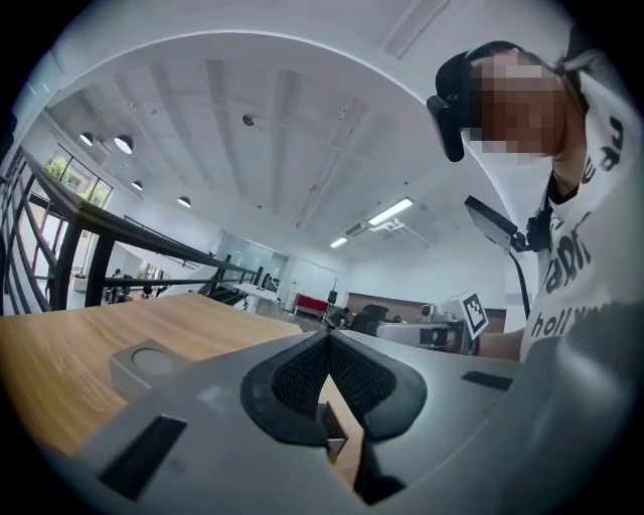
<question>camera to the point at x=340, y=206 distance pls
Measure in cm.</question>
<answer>approximately 415.6 cm</answer>
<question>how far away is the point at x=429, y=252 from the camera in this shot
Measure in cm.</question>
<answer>approximately 324.0 cm</answer>
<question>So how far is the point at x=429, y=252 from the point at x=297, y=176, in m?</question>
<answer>approximately 3.765 m</answer>
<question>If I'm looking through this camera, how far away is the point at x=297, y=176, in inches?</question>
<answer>approximately 140.8 in</answer>
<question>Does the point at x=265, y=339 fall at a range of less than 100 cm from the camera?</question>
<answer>yep</answer>
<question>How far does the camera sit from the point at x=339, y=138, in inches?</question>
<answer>approximately 86.4 in</answer>
